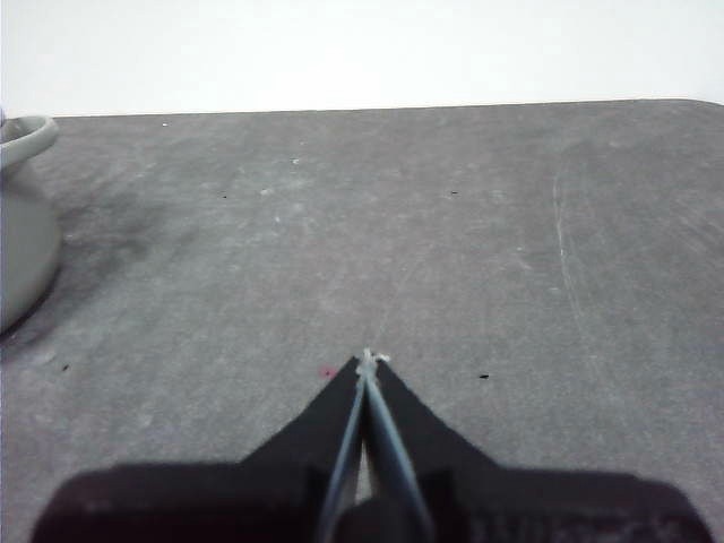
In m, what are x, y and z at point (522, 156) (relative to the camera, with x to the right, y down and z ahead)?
(0.165, -0.124, 0.559)

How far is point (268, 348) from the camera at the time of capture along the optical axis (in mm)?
316

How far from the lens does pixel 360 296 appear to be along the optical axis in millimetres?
358

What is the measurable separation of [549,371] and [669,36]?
57.3 cm

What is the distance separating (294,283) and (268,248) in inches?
2.32

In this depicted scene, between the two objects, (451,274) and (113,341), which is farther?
(451,274)

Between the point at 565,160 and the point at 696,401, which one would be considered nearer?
the point at 696,401

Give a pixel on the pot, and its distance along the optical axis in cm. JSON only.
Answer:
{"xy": [23, 226], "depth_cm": 32.2}

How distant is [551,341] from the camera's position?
313mm

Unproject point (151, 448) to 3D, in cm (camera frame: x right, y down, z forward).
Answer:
(-11.1, 9.0, 25.8)

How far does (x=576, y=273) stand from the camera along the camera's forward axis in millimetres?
371

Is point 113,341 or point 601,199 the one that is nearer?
point 113,341

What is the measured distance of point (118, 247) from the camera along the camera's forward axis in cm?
42.8

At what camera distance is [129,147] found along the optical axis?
63.6 cm

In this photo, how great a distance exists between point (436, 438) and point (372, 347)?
22.7 centimetres

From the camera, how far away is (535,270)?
1.235 ft

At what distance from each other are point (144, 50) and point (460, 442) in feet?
2.486

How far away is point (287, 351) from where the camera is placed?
31.4 centimetres
